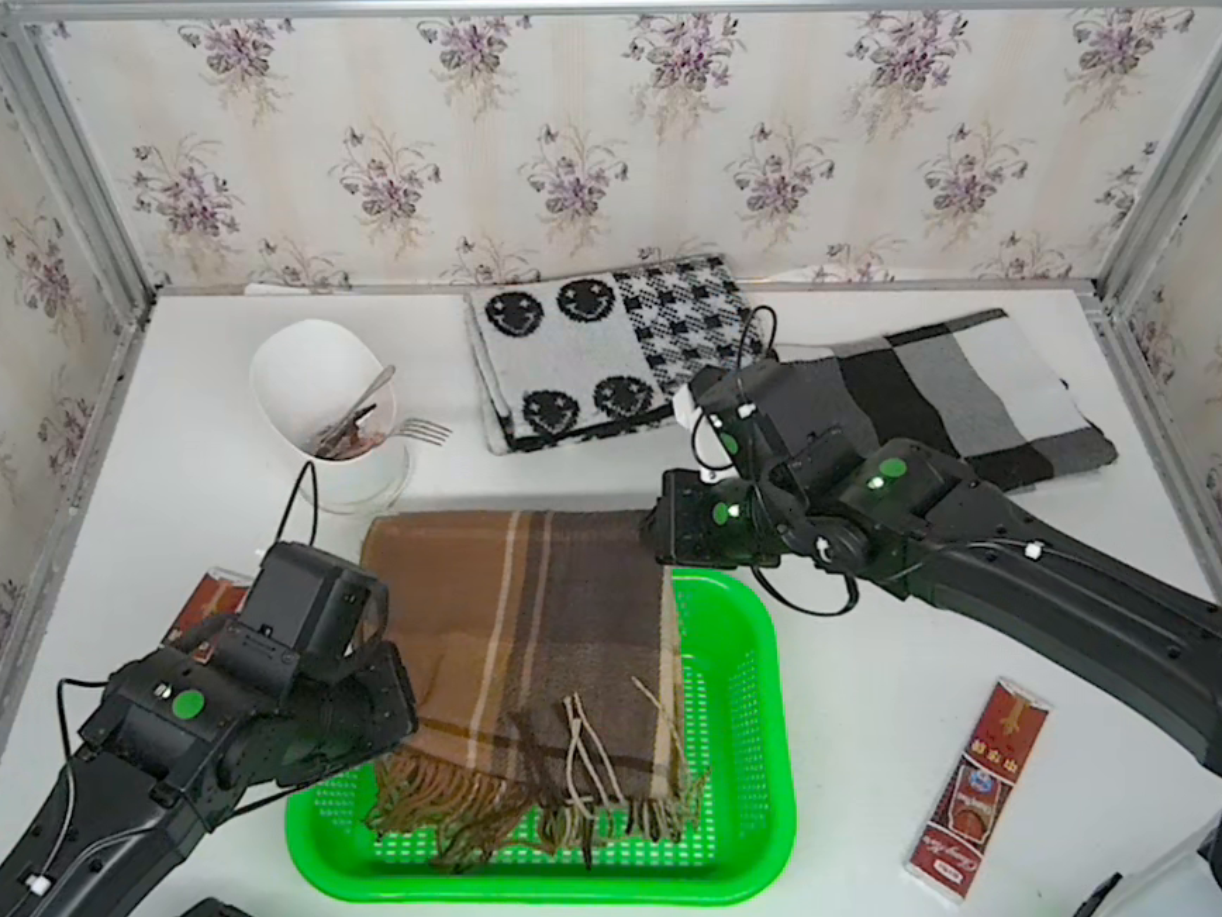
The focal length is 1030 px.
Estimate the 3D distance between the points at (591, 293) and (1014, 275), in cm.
53.7
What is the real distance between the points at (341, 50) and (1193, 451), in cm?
101.0
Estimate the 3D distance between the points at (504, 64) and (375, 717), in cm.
67.6
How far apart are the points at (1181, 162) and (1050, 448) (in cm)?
35.5
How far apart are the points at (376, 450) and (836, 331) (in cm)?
55.3
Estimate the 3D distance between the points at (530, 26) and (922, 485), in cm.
65.8
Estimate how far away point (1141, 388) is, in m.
1.191
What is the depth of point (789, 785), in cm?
77.2
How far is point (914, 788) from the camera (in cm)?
86.3
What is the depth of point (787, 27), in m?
1.037
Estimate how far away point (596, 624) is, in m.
0.824
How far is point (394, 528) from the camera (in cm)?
87.4
